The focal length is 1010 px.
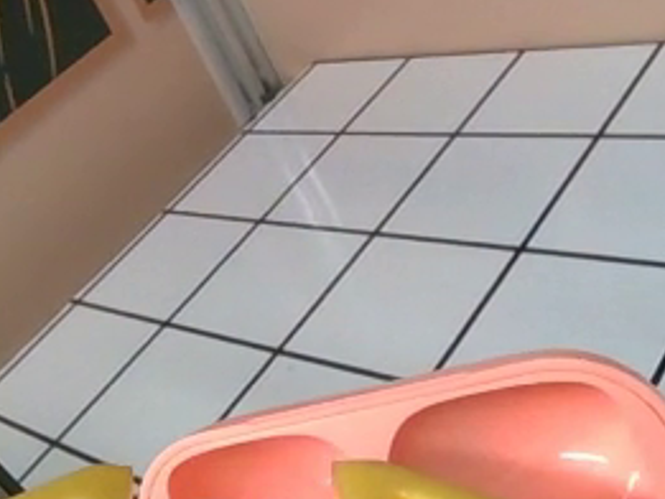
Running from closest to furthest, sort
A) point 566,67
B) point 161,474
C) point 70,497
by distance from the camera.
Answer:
point 70,497 → point 161,474 → point 566,67

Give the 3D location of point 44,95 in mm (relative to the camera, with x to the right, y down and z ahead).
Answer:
(-223, -119, 754)

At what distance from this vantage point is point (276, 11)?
0.836 metres

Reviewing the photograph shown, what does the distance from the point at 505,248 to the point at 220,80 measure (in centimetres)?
40.4

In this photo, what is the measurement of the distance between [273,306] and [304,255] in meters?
0.047

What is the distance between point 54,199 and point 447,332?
376 millimetres

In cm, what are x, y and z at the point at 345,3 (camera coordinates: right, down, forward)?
(1.0, -19.4, 78.8)

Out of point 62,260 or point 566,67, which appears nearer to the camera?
point 566,67

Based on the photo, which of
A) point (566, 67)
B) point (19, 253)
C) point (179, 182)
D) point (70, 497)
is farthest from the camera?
point (179, 182)

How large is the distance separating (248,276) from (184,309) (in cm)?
4.5

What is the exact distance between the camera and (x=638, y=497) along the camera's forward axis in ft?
0.326

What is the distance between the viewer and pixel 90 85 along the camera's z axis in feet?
2.574

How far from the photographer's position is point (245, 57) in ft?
2.875

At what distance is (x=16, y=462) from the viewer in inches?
22.70

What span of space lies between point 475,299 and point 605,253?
6.7 centimetres

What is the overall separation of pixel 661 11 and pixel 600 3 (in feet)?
0.127

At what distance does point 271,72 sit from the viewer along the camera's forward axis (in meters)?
0.891

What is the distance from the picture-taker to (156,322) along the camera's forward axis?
2.082 feet

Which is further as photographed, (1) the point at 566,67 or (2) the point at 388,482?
(1) the point at 566,67

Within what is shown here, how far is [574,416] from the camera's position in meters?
0.101

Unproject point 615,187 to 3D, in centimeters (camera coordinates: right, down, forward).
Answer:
(14.9, -3.5, 55.7)

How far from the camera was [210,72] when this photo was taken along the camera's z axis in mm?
871

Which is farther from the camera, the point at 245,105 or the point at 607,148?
the point at 245,105
